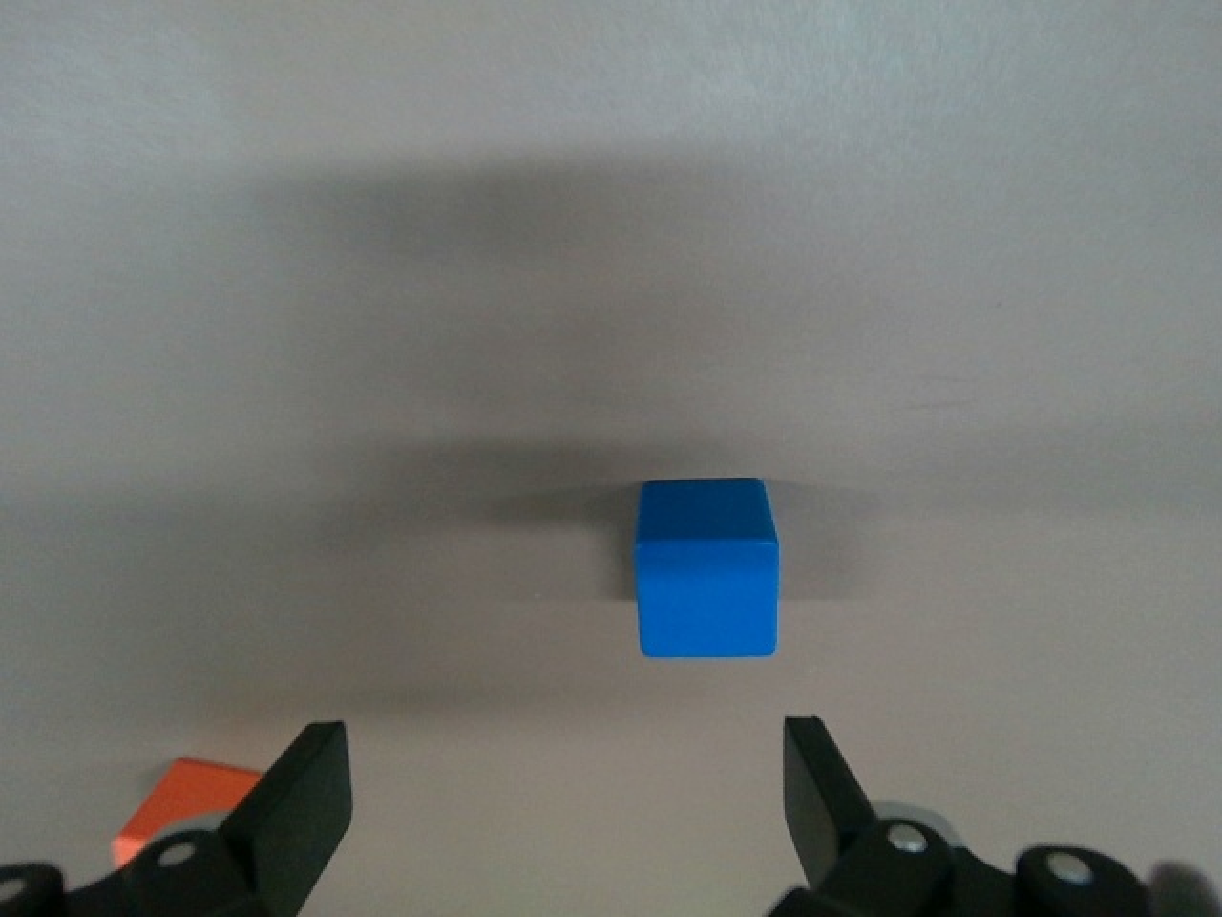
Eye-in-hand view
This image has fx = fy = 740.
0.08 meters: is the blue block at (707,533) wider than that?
no

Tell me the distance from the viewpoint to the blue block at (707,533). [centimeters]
26.1 centimeters

